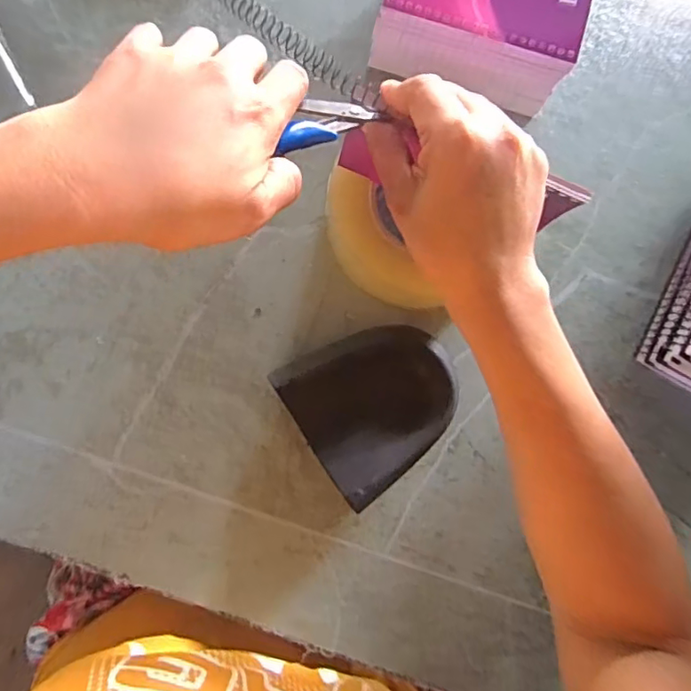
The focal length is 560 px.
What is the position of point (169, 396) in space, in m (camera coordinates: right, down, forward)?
(-0.121, 0.033, 0.383)

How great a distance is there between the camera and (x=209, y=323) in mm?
389

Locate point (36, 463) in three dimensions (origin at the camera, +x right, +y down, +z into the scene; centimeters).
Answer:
(-20.9, 7.7, 38.1)

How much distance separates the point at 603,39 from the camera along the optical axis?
1.384 ft

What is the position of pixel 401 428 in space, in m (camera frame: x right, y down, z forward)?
(0.034, 0.050, 0.369)

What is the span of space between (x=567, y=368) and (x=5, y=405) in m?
0.352

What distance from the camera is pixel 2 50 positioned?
0.385 metres

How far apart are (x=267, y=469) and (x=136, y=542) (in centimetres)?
9.7

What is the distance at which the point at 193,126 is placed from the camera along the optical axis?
19.4 centimetres

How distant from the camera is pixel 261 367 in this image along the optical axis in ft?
1.278

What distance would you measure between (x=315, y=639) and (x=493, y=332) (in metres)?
0.241

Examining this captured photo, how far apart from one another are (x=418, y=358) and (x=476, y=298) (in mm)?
118

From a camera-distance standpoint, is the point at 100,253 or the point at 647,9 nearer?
the point at 100,253

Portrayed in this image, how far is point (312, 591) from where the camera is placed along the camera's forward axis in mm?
383

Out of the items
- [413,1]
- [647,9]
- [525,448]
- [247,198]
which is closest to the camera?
[247,198]

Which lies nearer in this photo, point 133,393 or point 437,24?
point 437,24

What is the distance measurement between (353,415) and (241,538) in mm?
113

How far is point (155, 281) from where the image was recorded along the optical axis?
1.269 feet

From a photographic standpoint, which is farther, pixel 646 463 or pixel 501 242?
pixel 646 463

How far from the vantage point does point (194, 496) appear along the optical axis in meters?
0.383

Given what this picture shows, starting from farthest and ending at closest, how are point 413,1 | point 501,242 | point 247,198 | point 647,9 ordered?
1. point 647,9
2. point 413,1
3. point 501,242
4. point 247,198

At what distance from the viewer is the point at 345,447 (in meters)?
0.367

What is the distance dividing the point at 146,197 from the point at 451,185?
122 mm
